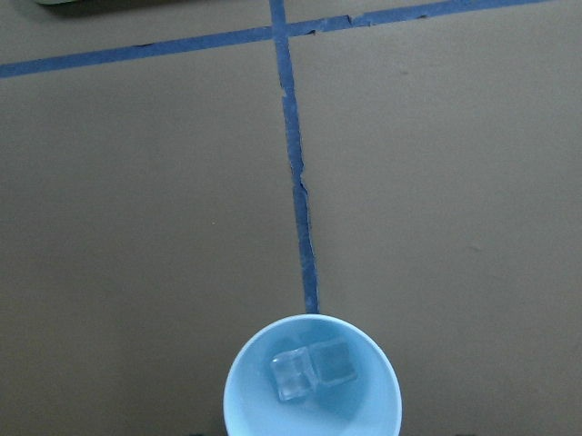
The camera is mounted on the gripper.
(1) What's the distance between point (143, 357) and point (45, 53)?
Options: 40.3 centimetres | 22.3 centimetres
Solution: 22.3 centimetres
(2) Estimate depth: point (10, 303).
Options: 50.4 centimetres | 27.8 centimetres
Solution: 27.8 centimetres
(3) Compute the depth of point (327, 219) in camera coordinates.
Options: 101.9 centimetres | 27.5 centimetres | 52.9 centimetres
Solution: 27.5 centimetres
(4) Give me the depth of point (182, 278).
Options: 46.0 centimetres | 76.9 centimetres | 128.5 centimetres | 27.5 centimetres
Solution: 27.5 centimetres
(5) If you measured straight from point (182, 278) to point (327, 219) with a ruler, what would you get?
Options: 34.8 centimetres | 18.9 centimetres | 10.3 centimetres | 64.0 centimetres
Solution: 10.3 centimetres
